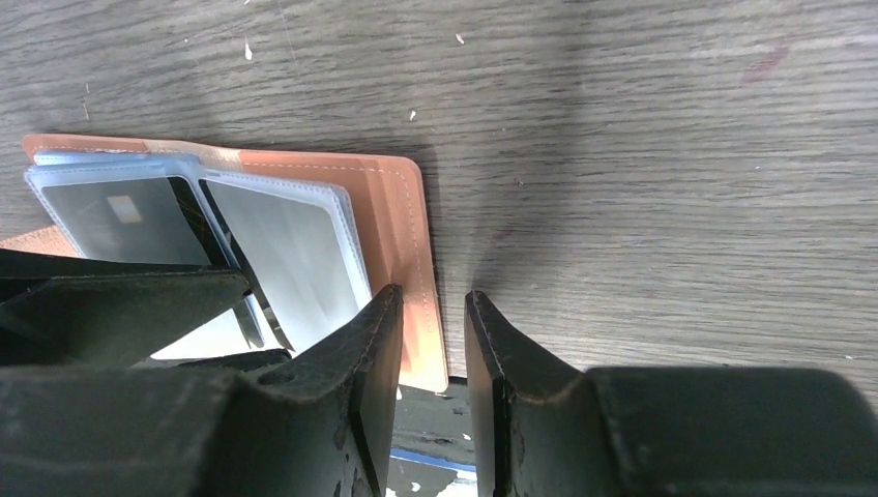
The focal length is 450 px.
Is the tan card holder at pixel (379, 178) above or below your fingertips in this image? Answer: Above.
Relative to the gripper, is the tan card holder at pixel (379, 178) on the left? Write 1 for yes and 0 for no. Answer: 1
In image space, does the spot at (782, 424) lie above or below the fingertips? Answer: Below.
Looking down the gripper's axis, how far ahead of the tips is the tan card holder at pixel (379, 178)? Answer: 1.7cm.
